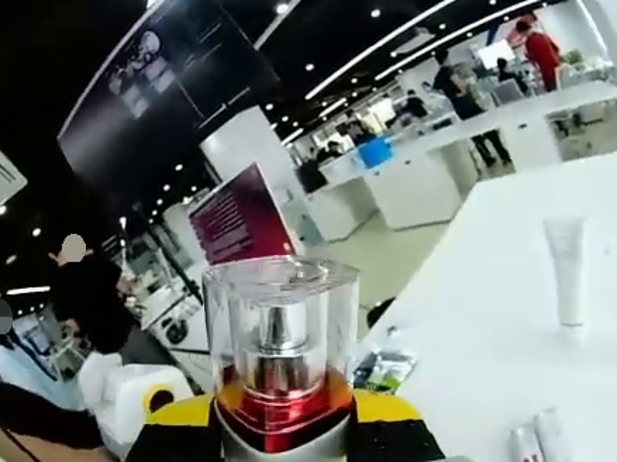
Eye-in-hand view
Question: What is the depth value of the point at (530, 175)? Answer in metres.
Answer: It's 0.819 metres away.

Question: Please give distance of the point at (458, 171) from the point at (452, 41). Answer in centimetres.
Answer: Around 326.8 centimetres.

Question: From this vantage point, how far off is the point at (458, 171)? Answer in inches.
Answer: 115.2 inches.

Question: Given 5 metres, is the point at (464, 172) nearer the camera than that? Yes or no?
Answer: yes

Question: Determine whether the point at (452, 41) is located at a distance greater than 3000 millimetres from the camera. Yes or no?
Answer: yes

